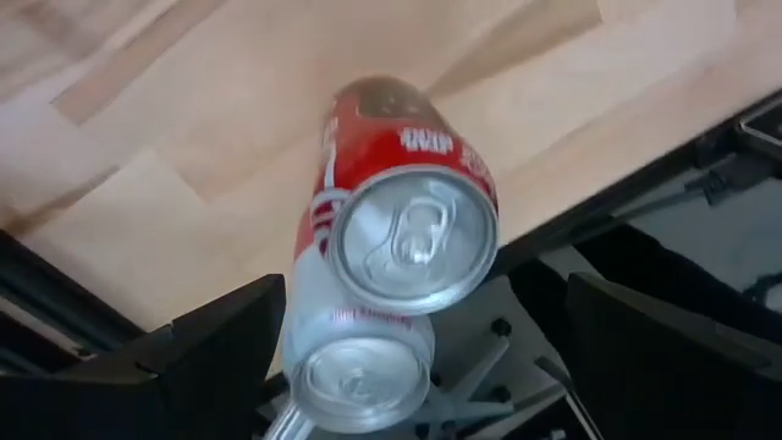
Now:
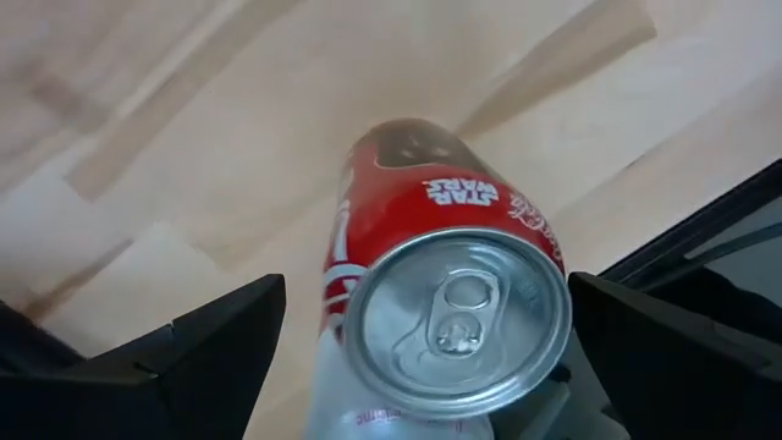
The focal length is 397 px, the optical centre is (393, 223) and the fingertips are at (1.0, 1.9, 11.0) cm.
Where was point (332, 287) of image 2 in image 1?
[321, 209]
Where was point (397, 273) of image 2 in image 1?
[372, 199]
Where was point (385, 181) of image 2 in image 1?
[365, 128]
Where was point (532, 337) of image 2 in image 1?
[469, 255]
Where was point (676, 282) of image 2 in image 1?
[599, 237]
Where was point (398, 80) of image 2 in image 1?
[375, 40]
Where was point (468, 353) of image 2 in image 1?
[421, 264]
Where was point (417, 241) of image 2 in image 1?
[390, 176]
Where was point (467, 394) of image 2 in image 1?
[418, 296]
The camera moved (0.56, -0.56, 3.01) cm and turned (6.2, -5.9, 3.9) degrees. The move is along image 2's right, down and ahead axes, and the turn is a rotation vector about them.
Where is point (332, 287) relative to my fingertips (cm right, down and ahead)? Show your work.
Same point in image 1: (321, 209)
Lens distortion: small
With the camera's turn undone = (321, 209) rotated by (-6.2, 5.9, -3.9) degrees = (363, 255)
Parallax in y = 255 - 287 = -32 px
Pixels from centre = 255 - 223 = 32 px
Depth = (focal length * move down - pixels from centre * move ahead) / parallax = (397 * (-0.56) - 32 * 3.01) / (-32) = (-222.32 - 96.32) / (-32) = -318.64 / (-32) = 10.0 cm
Right of the camera = (x - centre x) * depth / focal length = (332 - 393) * 10.0 / 397 = -1.5 cm
Down from the camera = (y - centre y) * depth / focal length = (287 - 223) * 10.0 / 397 = 1.6 cm
Offset = (right, down, depth) - fingertips = (-1.5, 1.6, 10.0) - (1.0, 1.9, 11.0) = (-2.5, -0.3, -1.0) cm
Would closing now pinch that exact spot? maybe
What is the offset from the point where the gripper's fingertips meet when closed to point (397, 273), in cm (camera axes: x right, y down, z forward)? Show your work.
Same point in image 1: (372, 199)
Lens distortion: small
With the camera's turn undone = (372, 199) rotated by (-6.2, 5.9, -3.9) degrees = (413, 242)
Parallax in y = 242 - 273 = -31 px
Pixels from centre = 242 - 223 = 19 px
Depth = (focal length * move down - pixels from centre * move ahead) / parallax = (397 * (-0.56) - 19 * 3.01) / (-31) = (-222.32 - 57.19) / (-31) = -279.51 / (-31) = 9.0 cm
Right of the camera = (x - centre x) * depth / focal length = (397 - 393) * 9.0 / 397 = 0.1 cm
Down from the camera = (y - centre y) * depth / focal length = (273 - 223) * 9.0 / 397 = 1.1 cm
Offset = (right, down, depth) - fingertips = (0.1, 1.1, 9.0) - (1.0, 1.9, 11.0) = (-0.9, -0.8, -2.0) cm
Would closing now pinch that exact spot? maybe
